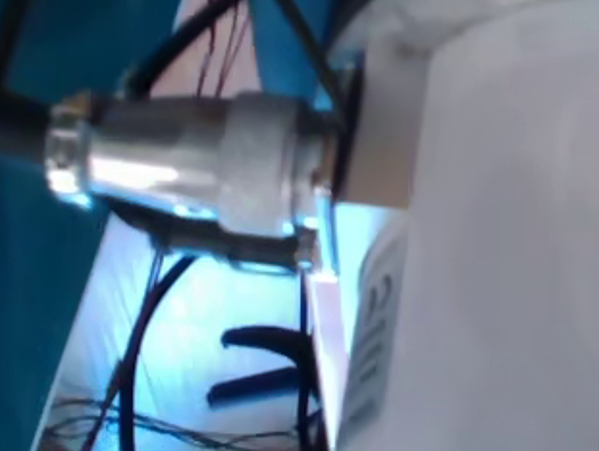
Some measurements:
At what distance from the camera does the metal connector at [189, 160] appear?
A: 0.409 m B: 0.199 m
B
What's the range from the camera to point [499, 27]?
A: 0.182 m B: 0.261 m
A
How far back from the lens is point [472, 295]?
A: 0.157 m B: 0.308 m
A
